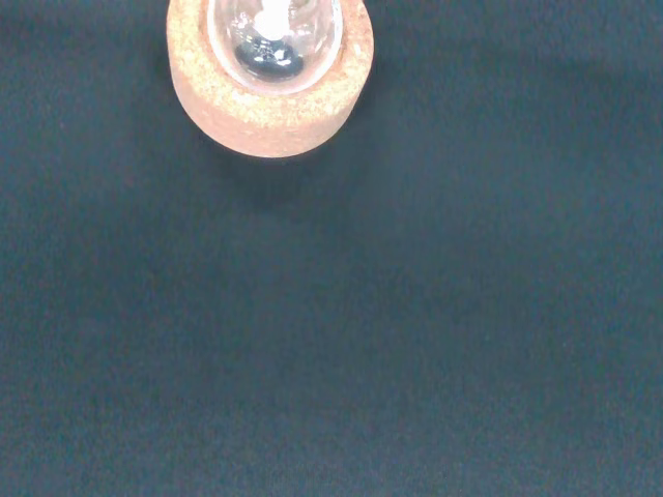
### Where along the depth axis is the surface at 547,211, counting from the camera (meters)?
It's about 0.278m away.

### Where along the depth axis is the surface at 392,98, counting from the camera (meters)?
It's about 0.276m away.

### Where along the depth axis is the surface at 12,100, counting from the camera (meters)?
It's about 0.245m away.

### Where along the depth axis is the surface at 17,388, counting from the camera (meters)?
It's about 0.223m away.

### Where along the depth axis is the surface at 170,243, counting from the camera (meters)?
It's about 0.244m away.

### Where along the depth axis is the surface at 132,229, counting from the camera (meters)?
It's about 0.243m away.

